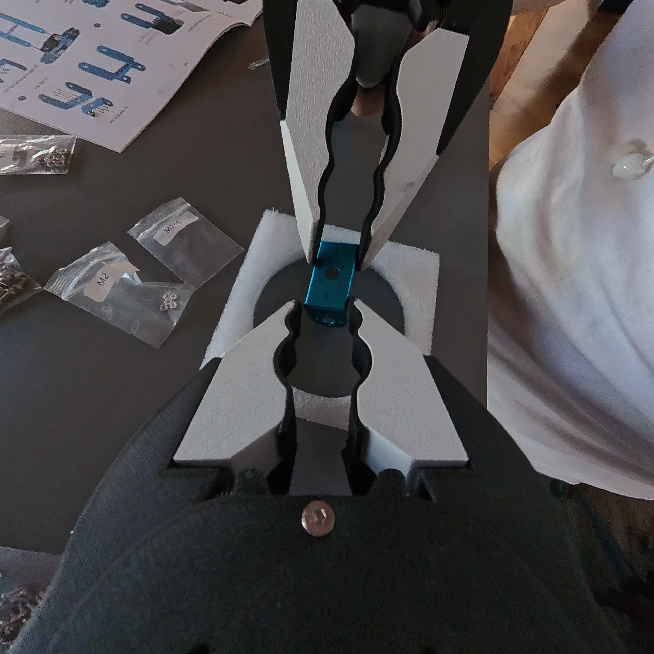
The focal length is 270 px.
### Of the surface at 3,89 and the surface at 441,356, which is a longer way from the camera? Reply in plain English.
It would be the surface at 3,89.

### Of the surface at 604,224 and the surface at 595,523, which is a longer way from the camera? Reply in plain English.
It would be the surface at 595,523.

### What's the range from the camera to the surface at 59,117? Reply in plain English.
207 mm.

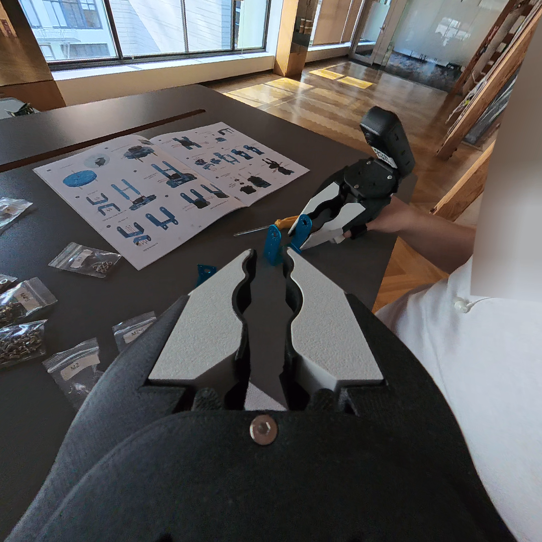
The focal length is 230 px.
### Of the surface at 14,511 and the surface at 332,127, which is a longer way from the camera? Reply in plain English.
It would be the surface at 332,127.

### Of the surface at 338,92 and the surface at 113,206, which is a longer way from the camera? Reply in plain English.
It would be the surface at 338,92.

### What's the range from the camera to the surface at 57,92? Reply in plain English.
2175 mm.

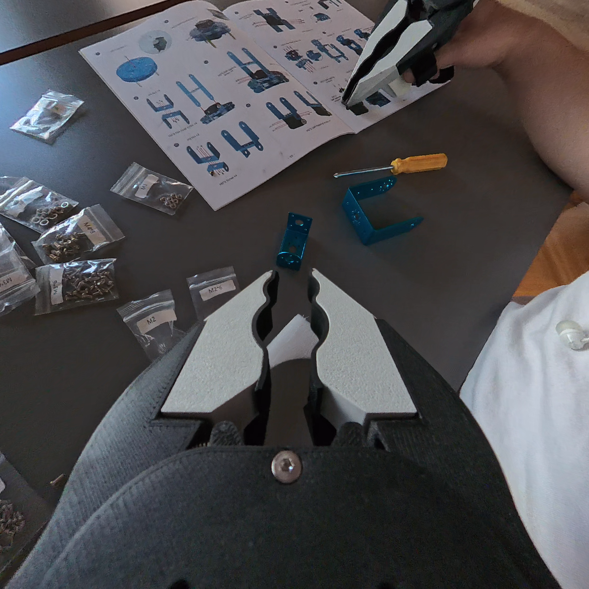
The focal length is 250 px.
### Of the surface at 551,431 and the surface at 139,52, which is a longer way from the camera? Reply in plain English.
It would be the surface at 139,52.

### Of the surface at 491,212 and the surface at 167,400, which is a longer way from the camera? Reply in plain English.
It would be the surface at 491,212.

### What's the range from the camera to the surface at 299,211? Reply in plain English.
259 mm.

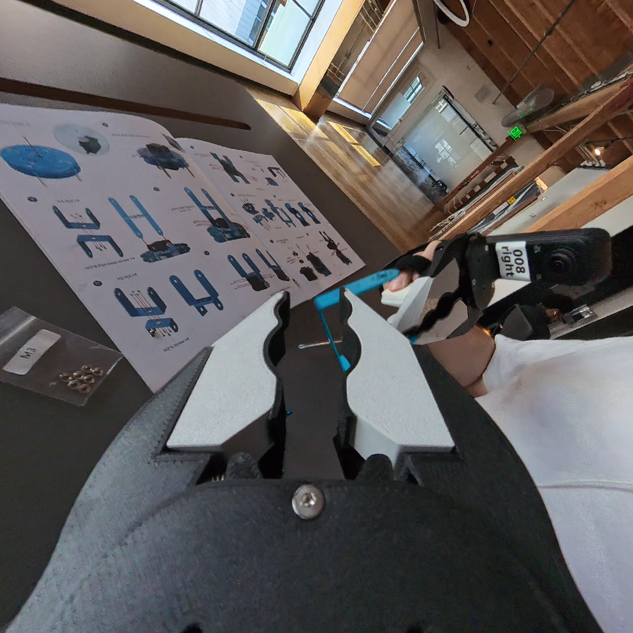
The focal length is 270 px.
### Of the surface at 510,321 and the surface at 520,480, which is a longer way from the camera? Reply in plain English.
It would be the surface at 510,321.

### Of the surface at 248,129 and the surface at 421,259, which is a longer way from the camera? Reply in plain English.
It would be the surface at 248,129.

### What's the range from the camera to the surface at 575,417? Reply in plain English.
246 mm.

